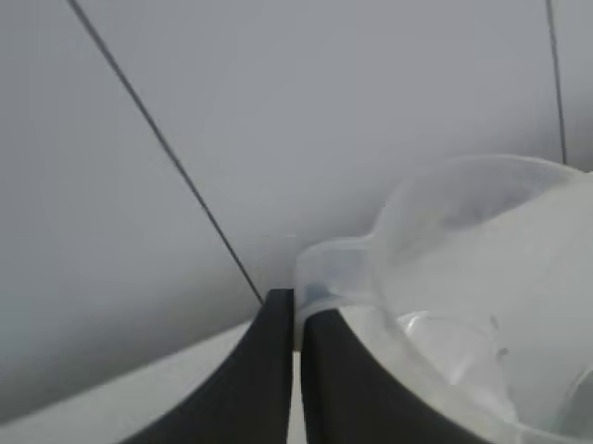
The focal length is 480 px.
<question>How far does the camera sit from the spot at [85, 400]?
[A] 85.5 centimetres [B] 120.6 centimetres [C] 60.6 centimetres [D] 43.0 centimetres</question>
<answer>D</answer>
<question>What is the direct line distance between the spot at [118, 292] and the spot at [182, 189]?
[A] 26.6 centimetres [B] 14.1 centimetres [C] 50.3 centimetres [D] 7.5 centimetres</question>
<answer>B</answer>
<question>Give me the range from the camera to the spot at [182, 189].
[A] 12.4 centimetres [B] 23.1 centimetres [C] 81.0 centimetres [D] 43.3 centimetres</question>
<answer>D</answer>
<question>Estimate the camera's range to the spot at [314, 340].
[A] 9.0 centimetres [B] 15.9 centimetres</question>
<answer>A</answer>
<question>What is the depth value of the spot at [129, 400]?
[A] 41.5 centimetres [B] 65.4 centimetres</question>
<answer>A</answer>
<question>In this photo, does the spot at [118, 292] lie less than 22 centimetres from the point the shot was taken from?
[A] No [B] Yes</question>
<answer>A</answer>
